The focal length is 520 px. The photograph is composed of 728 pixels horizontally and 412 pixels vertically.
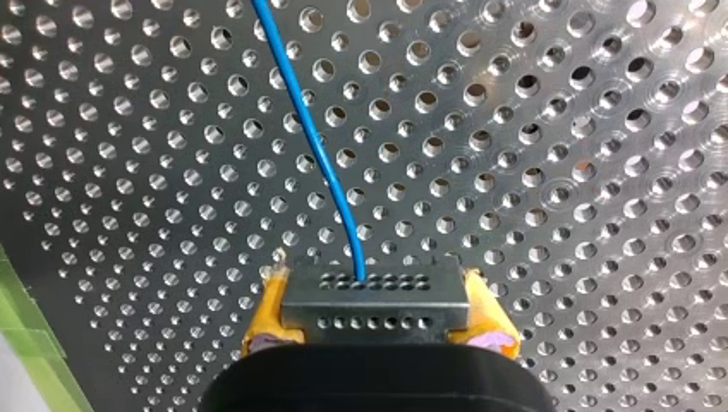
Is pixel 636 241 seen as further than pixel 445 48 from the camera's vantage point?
Yes

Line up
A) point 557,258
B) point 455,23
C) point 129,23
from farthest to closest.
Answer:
point 557,258
point 129,23
point 455,23

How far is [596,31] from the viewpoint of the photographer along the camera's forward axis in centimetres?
19.1

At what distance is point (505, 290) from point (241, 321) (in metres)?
0.152

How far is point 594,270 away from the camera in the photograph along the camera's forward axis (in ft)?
0.797

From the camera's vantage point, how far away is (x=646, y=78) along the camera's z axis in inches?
7.71

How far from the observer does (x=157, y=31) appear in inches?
8.73

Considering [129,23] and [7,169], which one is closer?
[129,23]

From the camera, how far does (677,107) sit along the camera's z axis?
0.199 metres

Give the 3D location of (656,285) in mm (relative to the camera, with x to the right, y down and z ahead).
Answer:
(135, 30, 241)

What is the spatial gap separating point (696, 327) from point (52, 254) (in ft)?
1.146

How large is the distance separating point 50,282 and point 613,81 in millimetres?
324

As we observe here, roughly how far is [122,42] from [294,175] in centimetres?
9.4

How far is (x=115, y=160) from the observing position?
0.261 metres

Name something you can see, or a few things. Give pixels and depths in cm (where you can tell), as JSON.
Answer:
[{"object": "tabletop", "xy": [557, 172], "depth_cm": 22.1}, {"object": "blue cable", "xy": [313, 129]}, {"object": "connector", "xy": [375, 297]}]

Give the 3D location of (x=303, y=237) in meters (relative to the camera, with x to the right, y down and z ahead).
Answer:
(-0.032, 0.009, 0.264)

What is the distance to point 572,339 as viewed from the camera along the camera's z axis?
10.48 inches

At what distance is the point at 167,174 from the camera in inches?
10.20
